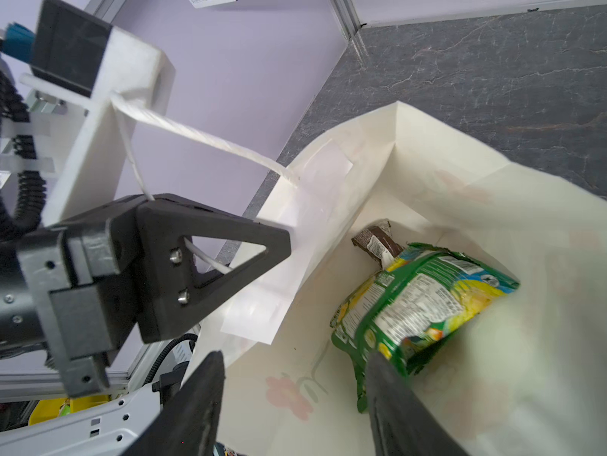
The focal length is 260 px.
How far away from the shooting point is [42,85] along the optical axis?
100 mm

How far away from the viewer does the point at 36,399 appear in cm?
50.6

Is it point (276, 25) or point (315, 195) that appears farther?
point (276, 25)

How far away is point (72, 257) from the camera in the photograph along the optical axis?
9.2 centimetres

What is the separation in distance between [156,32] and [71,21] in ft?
1.389

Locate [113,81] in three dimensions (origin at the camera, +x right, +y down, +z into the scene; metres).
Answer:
(-0.082, -0.059, 0.105)

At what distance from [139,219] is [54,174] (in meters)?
0.048

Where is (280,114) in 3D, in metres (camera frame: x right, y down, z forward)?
(-0.058, -0.261, 0.619)

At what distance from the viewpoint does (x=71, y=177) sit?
0.331 ft

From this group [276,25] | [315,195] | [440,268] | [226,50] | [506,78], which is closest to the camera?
[315,195]

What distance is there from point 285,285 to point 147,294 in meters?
0.081

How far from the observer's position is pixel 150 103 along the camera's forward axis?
0.377 ft

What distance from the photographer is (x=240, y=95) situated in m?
0.544

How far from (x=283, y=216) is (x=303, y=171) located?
28 millimetres

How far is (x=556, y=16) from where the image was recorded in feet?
1.239

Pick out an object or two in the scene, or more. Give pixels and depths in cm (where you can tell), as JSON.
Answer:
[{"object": "cord handle", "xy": [210, 138]}, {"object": "dark-brown bar", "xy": [375, 240], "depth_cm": 35.9}, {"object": "green bag", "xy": [419, 299]}]

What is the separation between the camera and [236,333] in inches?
6.60

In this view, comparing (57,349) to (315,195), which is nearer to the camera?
(57,349)
